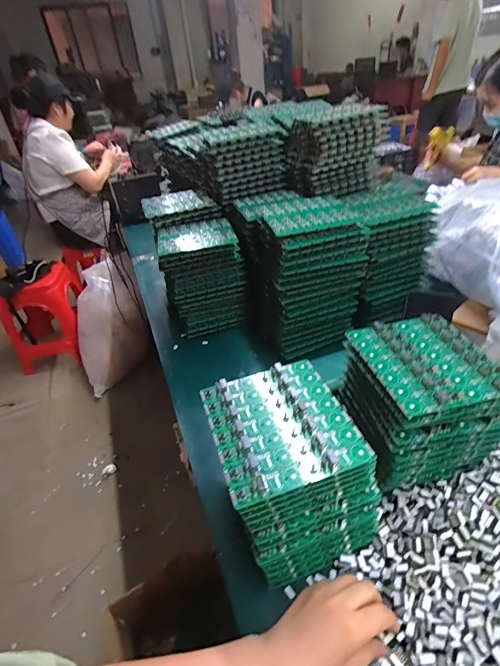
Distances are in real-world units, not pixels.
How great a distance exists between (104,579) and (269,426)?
3.258 ft

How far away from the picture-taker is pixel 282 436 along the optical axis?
35.8 cm

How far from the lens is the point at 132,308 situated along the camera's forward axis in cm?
154.8

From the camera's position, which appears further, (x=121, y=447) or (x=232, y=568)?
(x=121, y=447)

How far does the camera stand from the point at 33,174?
5.548 feet

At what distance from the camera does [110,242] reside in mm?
1574

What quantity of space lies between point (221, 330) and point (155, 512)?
74.1cm

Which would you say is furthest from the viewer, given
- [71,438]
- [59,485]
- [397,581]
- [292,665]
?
[71,438]

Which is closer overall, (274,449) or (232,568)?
(274,449)

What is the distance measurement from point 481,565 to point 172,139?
1.120 metres

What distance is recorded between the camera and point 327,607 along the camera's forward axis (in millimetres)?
315

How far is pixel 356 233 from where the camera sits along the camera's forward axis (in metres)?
0.590

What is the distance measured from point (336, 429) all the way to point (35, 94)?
85.20 inches

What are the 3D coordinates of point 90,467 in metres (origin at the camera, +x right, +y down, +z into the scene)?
(-0.584, 0.491, 1.302)

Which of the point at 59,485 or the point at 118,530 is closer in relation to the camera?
the point at 118,530

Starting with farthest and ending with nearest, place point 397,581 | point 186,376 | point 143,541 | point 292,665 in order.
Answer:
1. point 143,541
2. point 186,376
3. point 397,581
4. point 292,665

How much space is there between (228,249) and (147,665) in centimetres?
59.5

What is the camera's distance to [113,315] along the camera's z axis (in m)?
1.537

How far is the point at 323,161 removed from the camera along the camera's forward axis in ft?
2.274

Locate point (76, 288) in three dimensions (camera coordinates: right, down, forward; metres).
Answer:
(-0.884, -0.228, 1.816)

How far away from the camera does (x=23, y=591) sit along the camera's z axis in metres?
1.003

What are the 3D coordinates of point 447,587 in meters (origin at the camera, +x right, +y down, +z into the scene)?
(0.189, 0.243, 0.340)

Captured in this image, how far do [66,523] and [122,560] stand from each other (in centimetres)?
23.6
